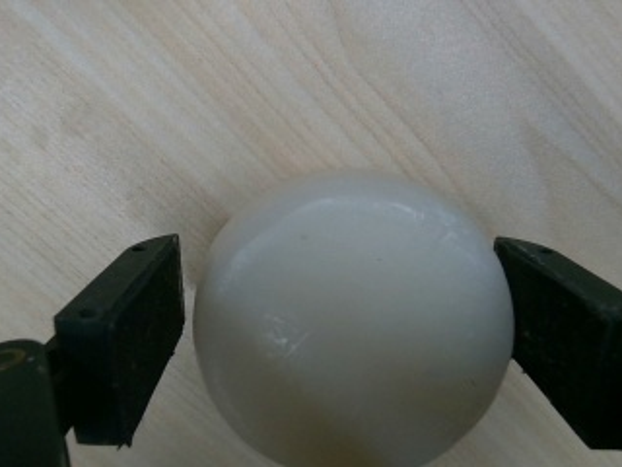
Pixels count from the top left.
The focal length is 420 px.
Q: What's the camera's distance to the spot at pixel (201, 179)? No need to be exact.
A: It's about 0.11 m away.
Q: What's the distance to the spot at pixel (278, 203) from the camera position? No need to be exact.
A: Its depth is about 0.08 m.
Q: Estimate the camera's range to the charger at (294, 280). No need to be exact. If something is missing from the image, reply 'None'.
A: None
